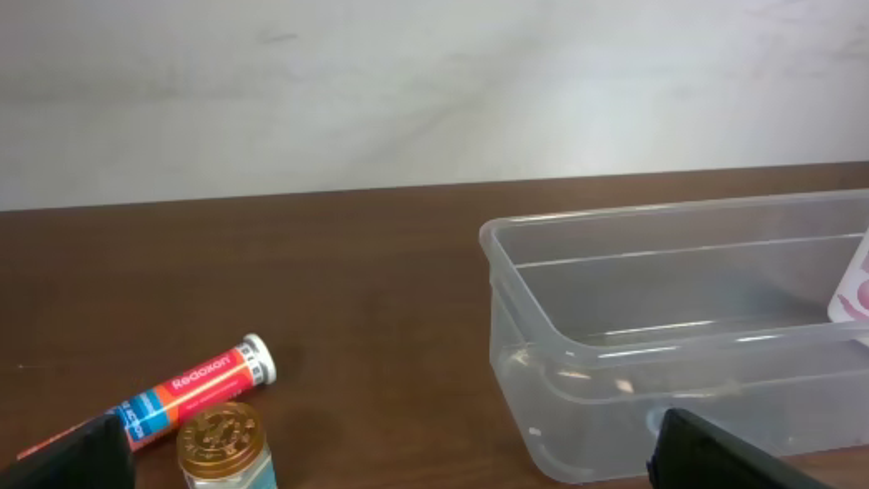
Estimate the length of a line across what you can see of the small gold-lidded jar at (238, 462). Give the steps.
Real span ≈ 3.8 cm
Opposite edges: (187, 480), (269, 453)
Apparent span = √((269 - 187)² + (480 - 453)²) = 86 px
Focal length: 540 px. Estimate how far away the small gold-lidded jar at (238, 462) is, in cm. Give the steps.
Distance from the camera = focal length × real span / apparent span = 540 × 3.8 / 86 = 23.9 cm
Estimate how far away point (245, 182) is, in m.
0.608
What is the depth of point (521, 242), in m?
0.334
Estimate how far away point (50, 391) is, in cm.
34.9
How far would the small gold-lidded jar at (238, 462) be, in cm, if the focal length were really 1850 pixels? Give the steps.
Distance from the camera = focal length × real span / apparent span = 1850 × 3.8 / 86 = 81.7 cm
